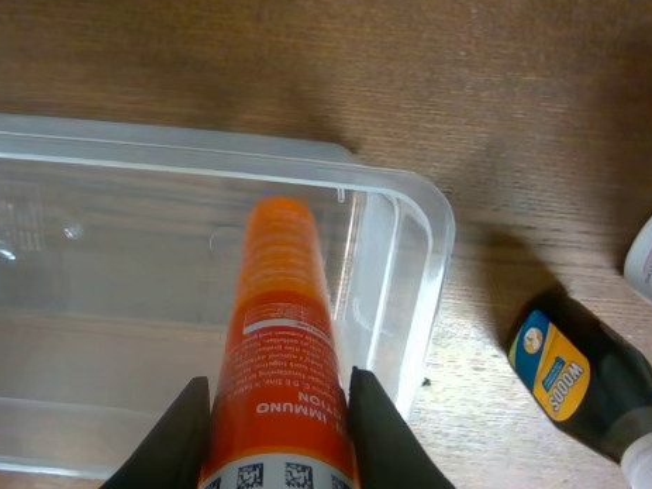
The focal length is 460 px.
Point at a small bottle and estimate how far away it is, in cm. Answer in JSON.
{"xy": [583, 371], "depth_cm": 20.3}
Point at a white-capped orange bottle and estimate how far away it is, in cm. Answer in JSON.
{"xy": [280, 441], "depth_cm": 6.8}
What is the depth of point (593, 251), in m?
0.242
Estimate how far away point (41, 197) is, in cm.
24.4
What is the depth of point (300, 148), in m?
0.220
